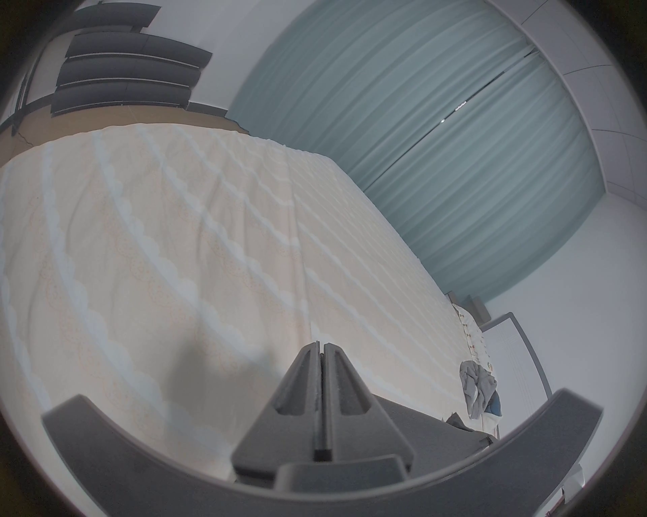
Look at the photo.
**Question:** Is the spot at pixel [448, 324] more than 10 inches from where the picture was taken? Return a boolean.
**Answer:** true

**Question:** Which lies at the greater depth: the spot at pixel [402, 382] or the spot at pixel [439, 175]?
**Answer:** the spot at pixel [439, 175]

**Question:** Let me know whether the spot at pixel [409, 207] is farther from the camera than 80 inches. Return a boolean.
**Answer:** false

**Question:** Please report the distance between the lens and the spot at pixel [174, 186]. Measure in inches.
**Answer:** 7 inches

